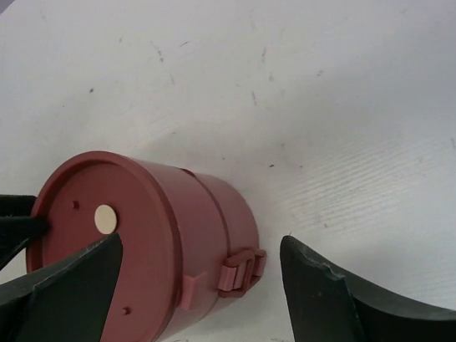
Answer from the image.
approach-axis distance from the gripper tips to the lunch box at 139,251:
1.2 in
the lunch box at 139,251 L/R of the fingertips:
left
